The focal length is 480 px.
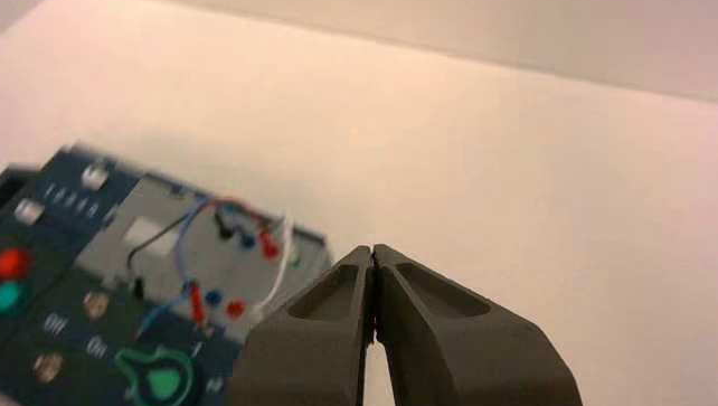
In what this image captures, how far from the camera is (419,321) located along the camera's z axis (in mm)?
88

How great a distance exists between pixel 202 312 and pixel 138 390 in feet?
0.237

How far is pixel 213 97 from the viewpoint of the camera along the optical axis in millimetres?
636

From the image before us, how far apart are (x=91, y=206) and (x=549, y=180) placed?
18.84 inches

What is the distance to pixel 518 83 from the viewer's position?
62.2cm

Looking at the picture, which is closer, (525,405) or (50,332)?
(525,405)

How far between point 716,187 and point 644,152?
7.7 cm

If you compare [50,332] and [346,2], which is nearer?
[50,332]

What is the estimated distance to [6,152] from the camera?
0.600 metres

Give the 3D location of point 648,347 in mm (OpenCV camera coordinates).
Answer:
(258, 128, 436)

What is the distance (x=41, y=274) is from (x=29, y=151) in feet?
0.919

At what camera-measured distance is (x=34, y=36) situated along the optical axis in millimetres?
734

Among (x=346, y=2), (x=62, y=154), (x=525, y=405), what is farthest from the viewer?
(x=346, y=2)

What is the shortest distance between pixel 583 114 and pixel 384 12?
29.2cm

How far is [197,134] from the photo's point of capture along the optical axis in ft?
1.967

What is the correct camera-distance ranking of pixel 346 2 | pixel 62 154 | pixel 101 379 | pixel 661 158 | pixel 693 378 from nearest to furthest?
1. pixel 101 379
2. pixel 693 378
3. pixel 62 154
4. pixel 661 158
5. pixel 346 2

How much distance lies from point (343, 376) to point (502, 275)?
17.12 inches

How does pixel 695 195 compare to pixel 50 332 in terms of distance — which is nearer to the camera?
pixel 50 332

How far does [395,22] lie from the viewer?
65.4cm

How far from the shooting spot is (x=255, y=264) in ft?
1.323

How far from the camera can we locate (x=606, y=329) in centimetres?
44.7

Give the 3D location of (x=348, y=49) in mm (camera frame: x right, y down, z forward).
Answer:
(-16, -221, 676)

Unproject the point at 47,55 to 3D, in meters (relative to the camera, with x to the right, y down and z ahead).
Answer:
(-0.483, -0.229, 0.705)
